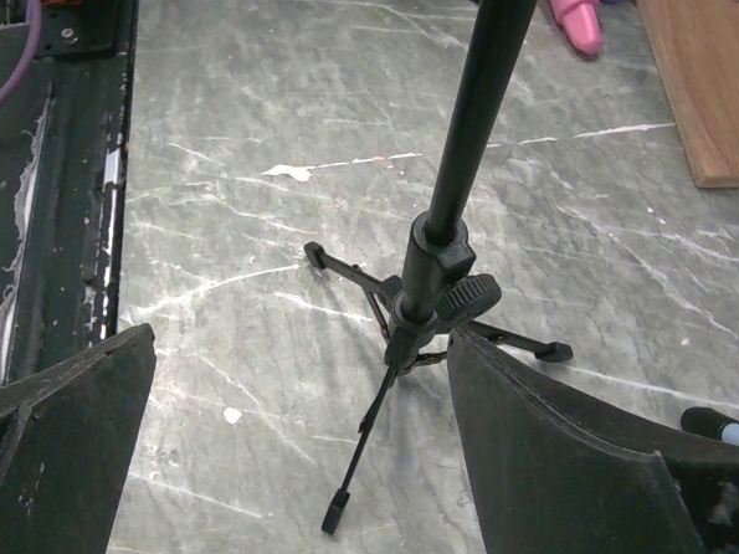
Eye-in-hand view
In this image, the depth of the spot at (391, 20) is roughly 18 inches.
In this image, the depth of the spot at (364, 512) is roughly 11 inches.
Between the spot at (226, 499) and the spot at (180, 30), the one that lies farther from the camera is the spot at (180, 30).
